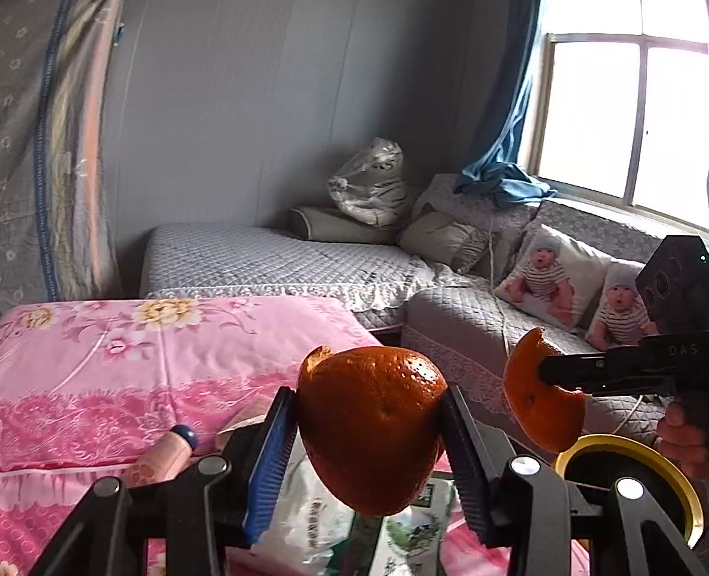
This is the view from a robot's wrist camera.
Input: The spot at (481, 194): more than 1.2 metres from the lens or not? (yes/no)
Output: yes
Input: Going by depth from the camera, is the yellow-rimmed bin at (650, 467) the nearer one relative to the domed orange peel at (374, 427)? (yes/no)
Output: no
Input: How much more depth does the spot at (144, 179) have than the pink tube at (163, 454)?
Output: The gap is 1.33 metres.
